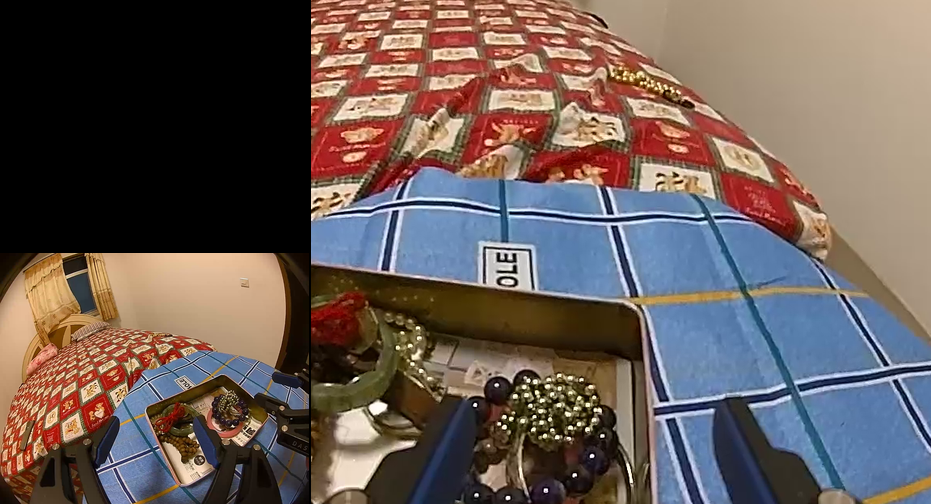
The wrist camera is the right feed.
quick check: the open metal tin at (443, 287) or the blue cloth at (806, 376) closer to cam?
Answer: open metal tin
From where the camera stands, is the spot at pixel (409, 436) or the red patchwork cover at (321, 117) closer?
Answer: spot at pixel (409, 436)
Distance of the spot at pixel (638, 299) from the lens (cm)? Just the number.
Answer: 31
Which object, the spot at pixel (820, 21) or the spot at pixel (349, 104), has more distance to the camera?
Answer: spot at pixel (820, 21)
